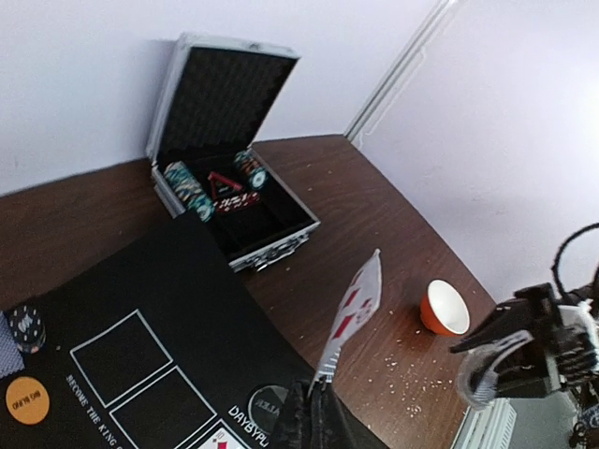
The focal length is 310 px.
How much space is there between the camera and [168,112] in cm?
37.5

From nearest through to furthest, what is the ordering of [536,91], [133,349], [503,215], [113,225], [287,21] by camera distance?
[133,349] < [113,225] < [287,21] < [536,91] < [503,215]

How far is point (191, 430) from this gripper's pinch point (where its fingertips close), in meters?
0.266

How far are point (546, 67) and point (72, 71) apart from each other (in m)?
0.949

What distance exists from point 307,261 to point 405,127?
1.892ft

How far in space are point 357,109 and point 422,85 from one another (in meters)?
0.207

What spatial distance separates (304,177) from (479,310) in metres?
0.547

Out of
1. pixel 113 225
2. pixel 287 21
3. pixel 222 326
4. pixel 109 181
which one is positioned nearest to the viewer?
pixel 222 326

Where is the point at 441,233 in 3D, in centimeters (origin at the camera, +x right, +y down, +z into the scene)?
(39.5, -0.2, 88.0)

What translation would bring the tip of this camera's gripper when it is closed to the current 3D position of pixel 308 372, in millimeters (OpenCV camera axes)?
(-1, 123, 279)

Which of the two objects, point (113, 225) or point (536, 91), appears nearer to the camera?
point (113, 225)

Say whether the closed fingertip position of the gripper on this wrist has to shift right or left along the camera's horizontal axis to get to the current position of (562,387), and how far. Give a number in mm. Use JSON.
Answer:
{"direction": "right", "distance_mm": 219}

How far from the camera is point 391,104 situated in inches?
34.39

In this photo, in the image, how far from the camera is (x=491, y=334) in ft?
0.743

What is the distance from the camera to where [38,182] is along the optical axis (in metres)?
0.344

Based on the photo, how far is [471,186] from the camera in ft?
2.576

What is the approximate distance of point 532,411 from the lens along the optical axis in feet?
1.827

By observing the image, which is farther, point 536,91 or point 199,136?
point 536,91

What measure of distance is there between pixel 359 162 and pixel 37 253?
0.779 meters

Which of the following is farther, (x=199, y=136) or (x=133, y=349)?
(x=199, y=136)

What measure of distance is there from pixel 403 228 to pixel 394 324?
0.978 ft

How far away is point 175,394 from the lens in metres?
0.289

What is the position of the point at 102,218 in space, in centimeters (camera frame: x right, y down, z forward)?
(-28.5, -2.2, 37.3)

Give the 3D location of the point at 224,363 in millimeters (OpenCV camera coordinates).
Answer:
(-97, 149, 334)

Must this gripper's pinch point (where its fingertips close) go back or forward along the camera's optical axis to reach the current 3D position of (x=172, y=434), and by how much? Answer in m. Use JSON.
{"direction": "forward", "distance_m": 0.166}

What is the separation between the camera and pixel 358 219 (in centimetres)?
67.5

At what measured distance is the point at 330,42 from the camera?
0.564 meters
